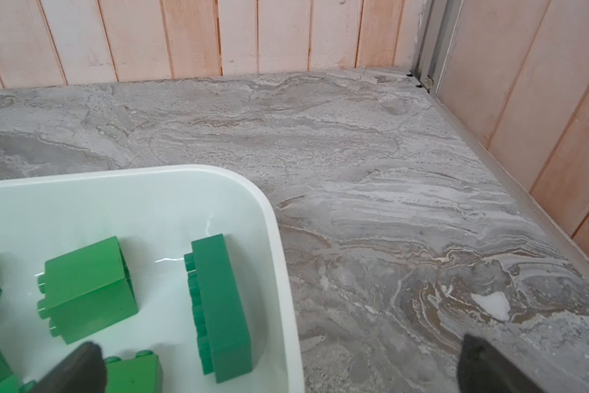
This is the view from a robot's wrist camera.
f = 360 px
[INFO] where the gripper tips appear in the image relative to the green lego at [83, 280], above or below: below
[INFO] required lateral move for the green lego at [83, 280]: left
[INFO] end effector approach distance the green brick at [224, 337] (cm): 5.4
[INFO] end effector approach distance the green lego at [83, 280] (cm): 8.2
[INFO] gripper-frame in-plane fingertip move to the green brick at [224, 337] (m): 0.023 left, 0.061 down
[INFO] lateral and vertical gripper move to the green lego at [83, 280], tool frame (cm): 10.0 left, 5.4 down
